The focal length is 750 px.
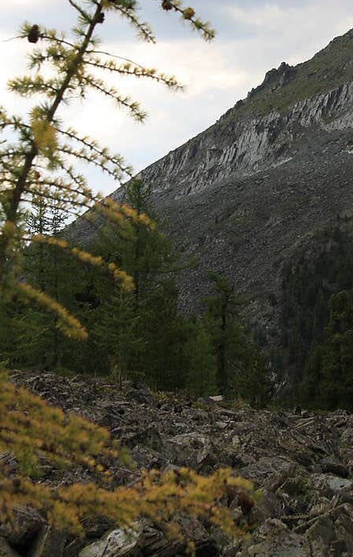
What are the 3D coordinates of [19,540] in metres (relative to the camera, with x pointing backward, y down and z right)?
(-11.14, 3.72, -2.23)

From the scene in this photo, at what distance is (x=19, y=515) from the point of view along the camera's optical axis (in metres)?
11.3

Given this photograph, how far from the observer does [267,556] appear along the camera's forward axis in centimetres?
1039

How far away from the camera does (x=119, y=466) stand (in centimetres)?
1400

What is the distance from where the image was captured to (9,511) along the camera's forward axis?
612 cm

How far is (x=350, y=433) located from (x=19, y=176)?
1947 cm

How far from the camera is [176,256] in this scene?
40037mm

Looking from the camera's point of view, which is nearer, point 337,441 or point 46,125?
point 46,125

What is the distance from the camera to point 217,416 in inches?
933

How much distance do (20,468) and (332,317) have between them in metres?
47.4

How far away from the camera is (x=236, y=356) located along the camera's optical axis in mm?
48479

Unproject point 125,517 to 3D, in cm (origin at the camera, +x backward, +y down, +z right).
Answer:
(-549, 169, -36)

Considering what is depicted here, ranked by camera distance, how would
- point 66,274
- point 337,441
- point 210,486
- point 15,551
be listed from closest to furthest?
point 210,486, point 15,551, point 337,441, point 66,274

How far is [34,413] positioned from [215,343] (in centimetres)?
4161

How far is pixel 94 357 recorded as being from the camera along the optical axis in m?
42.0

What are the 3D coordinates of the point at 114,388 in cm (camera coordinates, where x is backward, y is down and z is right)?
(-2728, 390, -218)

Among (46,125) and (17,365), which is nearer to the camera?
(46,125)

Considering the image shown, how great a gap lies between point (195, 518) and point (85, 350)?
97.6 feet

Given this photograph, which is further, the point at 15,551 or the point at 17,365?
the point at 17,365

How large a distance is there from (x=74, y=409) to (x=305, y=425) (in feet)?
29.6

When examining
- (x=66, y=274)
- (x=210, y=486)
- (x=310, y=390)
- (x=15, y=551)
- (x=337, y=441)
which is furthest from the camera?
(x=310, y=390)

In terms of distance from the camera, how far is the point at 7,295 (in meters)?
5.77

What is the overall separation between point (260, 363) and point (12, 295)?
152ft
